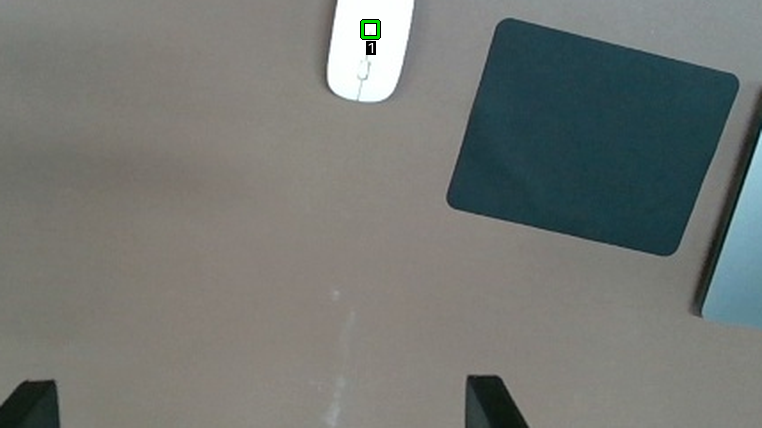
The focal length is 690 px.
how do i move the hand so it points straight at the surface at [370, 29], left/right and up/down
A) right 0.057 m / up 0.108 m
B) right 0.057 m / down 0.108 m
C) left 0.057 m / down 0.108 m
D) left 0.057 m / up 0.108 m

A

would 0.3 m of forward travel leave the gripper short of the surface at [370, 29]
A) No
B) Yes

B

